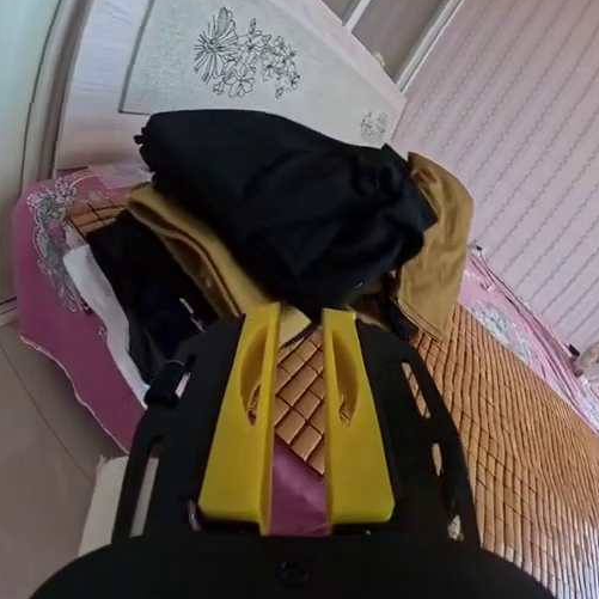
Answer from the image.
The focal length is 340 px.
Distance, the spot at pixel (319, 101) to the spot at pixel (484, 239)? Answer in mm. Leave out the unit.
1478
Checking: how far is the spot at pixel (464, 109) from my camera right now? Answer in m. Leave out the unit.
1.726
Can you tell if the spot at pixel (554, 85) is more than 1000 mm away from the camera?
Yes
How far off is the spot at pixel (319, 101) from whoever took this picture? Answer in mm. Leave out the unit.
1049
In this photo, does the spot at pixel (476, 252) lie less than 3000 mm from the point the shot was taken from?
Yes
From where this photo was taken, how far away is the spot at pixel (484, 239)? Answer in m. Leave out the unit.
1.962
